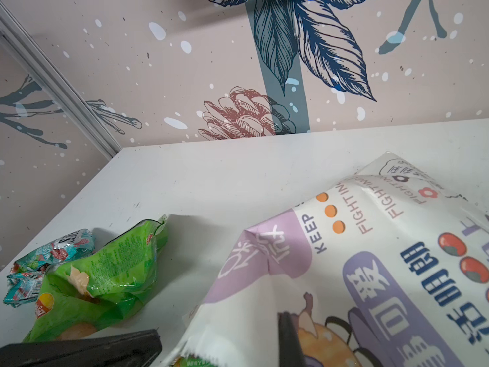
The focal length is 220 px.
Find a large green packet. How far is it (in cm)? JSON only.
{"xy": [98, 287], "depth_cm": 29.1}
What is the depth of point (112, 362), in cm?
13.4
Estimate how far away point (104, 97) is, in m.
0.603
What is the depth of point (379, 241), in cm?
14.5
